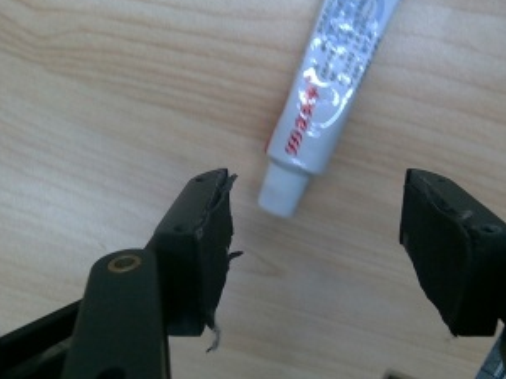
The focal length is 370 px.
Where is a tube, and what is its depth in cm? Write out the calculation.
Pixel: (328, 93)
Edges: (297, 75), (351, 99)
Size in the image = √((351 - 297)² + (99 - 75)²) = 59 px
Real size ≈ 1.8 cm
Depth = focal length · real size / size in the image = 370 · 1.8 / 59 = 11.3 cm
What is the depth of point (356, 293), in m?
0.151
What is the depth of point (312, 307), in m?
0.153
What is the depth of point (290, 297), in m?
0.151
